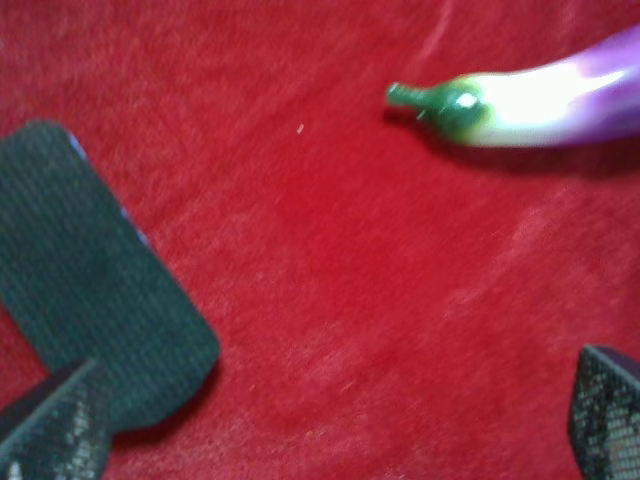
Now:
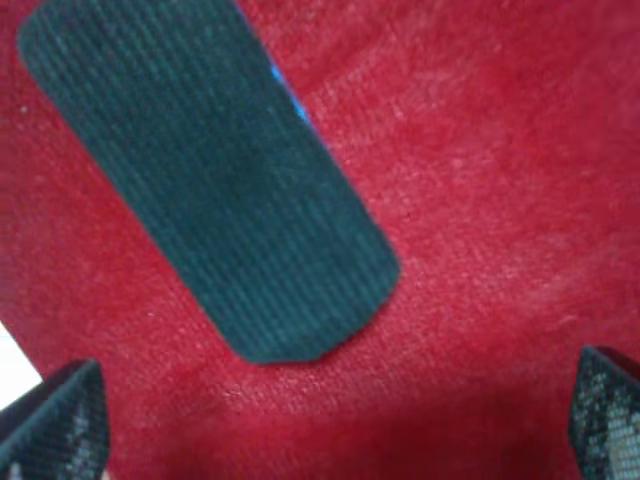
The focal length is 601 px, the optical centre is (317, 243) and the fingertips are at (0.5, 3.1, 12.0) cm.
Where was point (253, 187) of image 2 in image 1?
[106, 285]
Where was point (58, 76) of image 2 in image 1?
out of view
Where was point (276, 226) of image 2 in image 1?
[123, 313]
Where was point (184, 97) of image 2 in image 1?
[56, 225]
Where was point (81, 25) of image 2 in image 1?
out of view
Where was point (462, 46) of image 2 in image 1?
[255, 199]
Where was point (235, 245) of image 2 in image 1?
[91, 329]
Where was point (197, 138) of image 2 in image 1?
[65, 252]
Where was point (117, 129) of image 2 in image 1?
[5, 249]
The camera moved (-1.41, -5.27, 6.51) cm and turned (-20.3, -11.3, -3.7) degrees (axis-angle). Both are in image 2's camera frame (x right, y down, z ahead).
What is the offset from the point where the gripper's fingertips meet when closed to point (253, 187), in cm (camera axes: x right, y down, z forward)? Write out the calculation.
In image 1: (106, 285)
Lens distortion: small
With the camera's turn undone = (106, 285) rotated by (20.3, 11.3, 3.7) degrees = (232, 60)
Shift in y = 60 - 187 = -127 px
Pixels from centre = 60 - 243 = -183 px
Depth = (focal length · move down - pixels from centre · move ahead) / shift = (601 · (-5.27) - (-183) · 6.51) / (-127) = (-3167.27 - (-1191.33)) / (-127) = -1975.94 / (-127) = 15.6 cm
Right of the camera = (x - centre x) · depth / focal length = (253 - 317) · 15.6 / 601 = -1.7 cm
Down from the camera = (y - centre y) · depth / focal length = (187 - 243) · 15.6 / 601 = -1.5 cm
Offset = (right, down, depth) - fingertips = (-1.7, -1.5, 15.6) - (0.5, 3.1, 12.0) = (-2.2, -4.6, 3.6) cm
Between the fingers? no
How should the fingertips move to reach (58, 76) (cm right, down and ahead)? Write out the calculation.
In image 1: out of view, so can't triangulate
Depth ≈ 15.2 cm
Right of the camera = (x - centre x) · depth / focal length = (58 - 317) · 15.2 / 601 = -6.6 cm
Down from the camera = (y - centre y) · depth / focal length = (76 - 243) · 15.2 / 601 = -4.2 cm
Offset = (right, down, depth) - fingertips = (-6.6, -4.2, 15.2) - (0.5, 3.1, 12.0) = (-7.1, -7.3, 3.2) cm
Between the fingers? no
